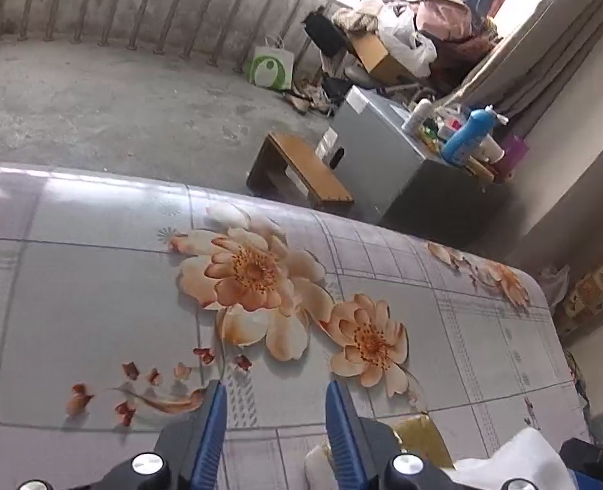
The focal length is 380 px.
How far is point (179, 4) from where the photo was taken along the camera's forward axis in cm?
159.5

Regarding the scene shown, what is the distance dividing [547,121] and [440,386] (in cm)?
138.0

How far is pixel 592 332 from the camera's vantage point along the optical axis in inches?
55.02

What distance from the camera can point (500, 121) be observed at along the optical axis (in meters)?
0.88

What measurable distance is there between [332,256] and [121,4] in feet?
6.39

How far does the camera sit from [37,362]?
13.8 centimetres

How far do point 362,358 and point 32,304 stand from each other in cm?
19.4

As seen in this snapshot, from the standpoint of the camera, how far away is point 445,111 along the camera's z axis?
1.19 meters

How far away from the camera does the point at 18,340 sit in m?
0.14

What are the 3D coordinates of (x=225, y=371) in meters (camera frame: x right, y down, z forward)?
(-0.038, 0.063, 0.183)

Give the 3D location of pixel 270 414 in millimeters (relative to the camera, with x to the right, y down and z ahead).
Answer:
(-15, 84, 177)

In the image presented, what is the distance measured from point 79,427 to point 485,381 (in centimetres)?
29.1

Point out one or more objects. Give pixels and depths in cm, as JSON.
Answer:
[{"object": "grey cabinet", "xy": [386, 157], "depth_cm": 97.7}, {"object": "small wooden stool", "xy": [300, 170], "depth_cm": 101.2}, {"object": "white-and-green paper bag", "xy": [271, 66], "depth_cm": 189.6}, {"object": "blue bottle", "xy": [468, 135], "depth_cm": 90.8}, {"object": "floral tablecloth", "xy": [20, 286], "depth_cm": 15.7}]

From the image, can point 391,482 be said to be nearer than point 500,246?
Yes

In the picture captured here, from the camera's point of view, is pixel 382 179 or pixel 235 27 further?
pixel 235 27

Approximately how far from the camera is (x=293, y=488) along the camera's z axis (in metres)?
0.15

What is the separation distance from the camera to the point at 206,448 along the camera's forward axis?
0.07 m
